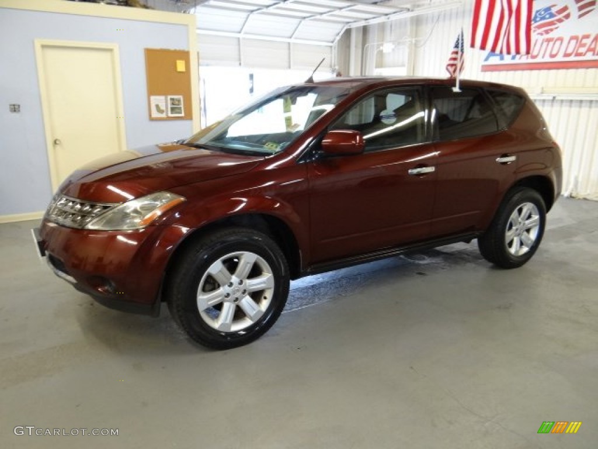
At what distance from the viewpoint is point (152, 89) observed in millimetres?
5992

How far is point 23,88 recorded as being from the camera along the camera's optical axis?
5266 mm

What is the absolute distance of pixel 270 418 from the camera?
6.88ft

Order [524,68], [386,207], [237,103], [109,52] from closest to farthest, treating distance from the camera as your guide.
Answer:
[386,207], [109,52], [524,68], [237,103]

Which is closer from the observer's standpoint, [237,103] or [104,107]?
[104,107]

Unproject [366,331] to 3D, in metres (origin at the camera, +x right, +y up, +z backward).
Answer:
(0.42, -0.67, -2.89)

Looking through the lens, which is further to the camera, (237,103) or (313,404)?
(237,103)

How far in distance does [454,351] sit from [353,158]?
51.0 inches

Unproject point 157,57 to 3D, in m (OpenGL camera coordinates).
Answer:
(-1.82, 2.14, -5.91)

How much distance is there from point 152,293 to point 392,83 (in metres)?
2.06

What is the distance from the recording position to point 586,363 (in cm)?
257

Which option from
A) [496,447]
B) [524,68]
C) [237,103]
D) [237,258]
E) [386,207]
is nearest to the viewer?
[496,447]

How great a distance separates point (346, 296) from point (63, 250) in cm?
191

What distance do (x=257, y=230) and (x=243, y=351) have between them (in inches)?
27.7

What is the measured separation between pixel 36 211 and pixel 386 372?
4933mm

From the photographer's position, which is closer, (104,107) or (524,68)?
(104,107)

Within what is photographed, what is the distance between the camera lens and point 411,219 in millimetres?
3219

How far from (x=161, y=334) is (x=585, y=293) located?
123 inches

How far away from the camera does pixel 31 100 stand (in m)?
5.35

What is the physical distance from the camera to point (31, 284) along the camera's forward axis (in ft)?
11.6

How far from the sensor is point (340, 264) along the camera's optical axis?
3004 mm

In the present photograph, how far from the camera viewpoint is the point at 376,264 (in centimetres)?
407

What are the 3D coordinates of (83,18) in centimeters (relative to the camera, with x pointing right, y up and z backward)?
(-254, 242, -540)
